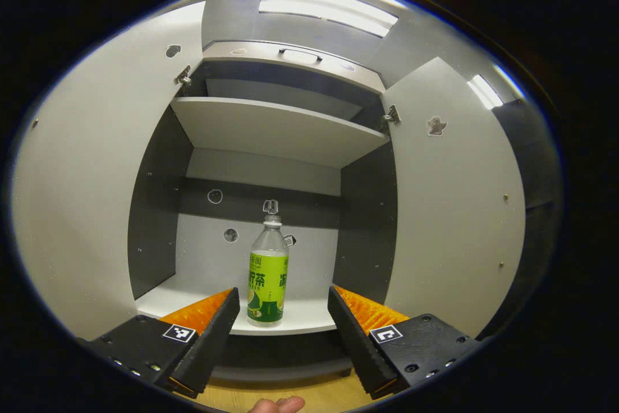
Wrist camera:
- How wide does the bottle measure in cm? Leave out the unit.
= 5.5
